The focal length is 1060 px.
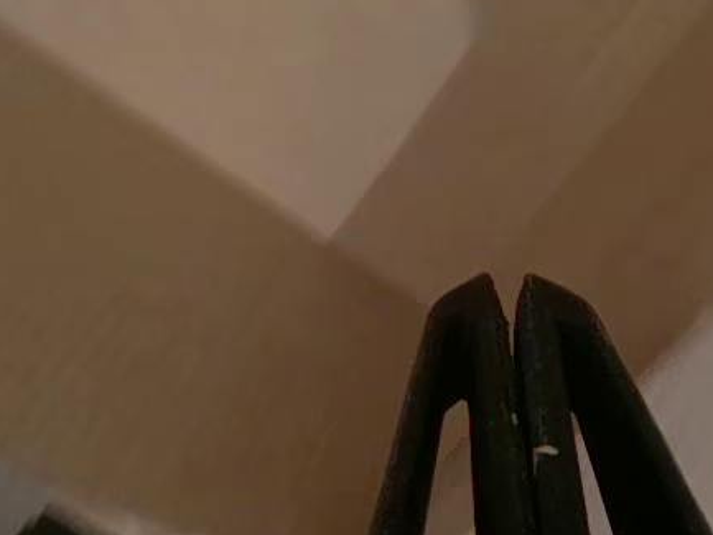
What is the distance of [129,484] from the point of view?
0.683 ft

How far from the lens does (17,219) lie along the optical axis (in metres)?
0.244

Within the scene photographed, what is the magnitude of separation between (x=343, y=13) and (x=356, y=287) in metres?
0.073

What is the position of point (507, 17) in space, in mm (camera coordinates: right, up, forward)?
(38, 62, 265)

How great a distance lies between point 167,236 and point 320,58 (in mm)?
63

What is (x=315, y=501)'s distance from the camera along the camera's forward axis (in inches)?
8.75

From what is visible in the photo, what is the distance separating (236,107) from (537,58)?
0.083m

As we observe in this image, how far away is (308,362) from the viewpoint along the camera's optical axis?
0.830 feet

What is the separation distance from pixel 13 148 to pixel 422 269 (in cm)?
11.4

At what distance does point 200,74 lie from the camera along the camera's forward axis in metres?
0.294

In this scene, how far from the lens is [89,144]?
28.2 centimetres

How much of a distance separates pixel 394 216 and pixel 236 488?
4.24 inches

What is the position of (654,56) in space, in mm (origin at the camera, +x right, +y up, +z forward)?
(74, 52, 261)

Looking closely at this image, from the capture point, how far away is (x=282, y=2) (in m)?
0.278

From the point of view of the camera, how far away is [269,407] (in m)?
0.238

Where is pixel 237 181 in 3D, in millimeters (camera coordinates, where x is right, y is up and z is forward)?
(-33, 24, 306)

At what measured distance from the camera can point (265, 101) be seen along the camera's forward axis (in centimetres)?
29.3
